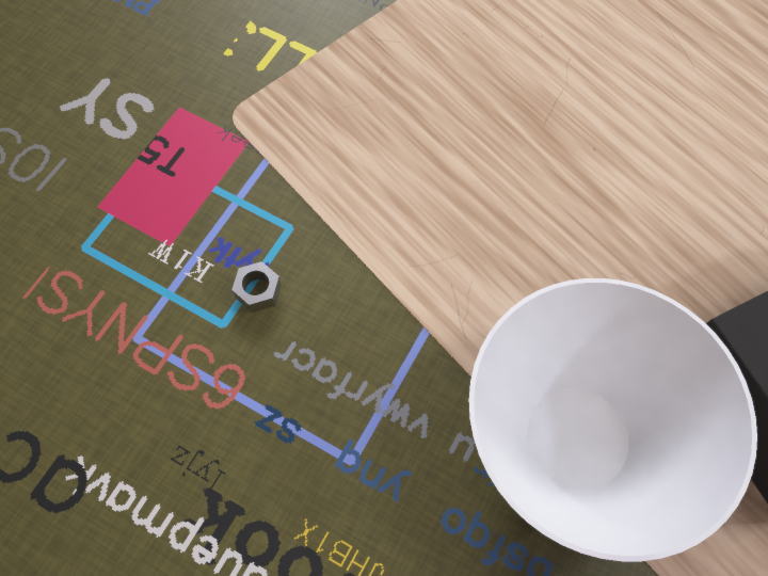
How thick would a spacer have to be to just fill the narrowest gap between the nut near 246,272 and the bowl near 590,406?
0.105 m
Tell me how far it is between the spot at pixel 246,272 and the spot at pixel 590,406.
0.166 m
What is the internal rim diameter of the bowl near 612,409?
0.102 m
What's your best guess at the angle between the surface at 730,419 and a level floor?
63°
